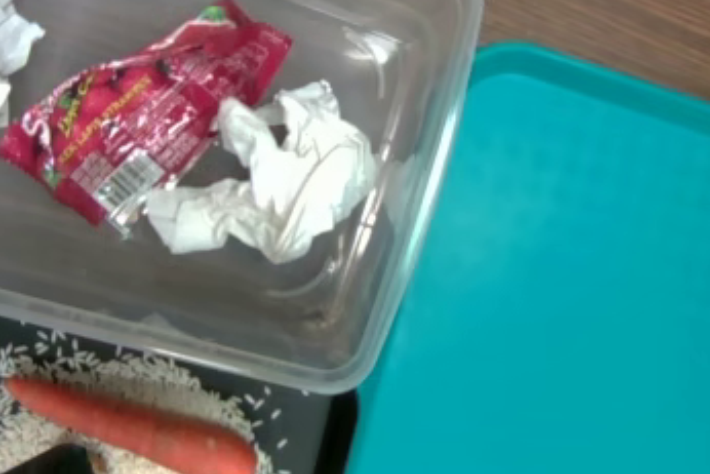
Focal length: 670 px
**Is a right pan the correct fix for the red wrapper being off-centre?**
no

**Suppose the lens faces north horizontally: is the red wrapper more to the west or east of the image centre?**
west

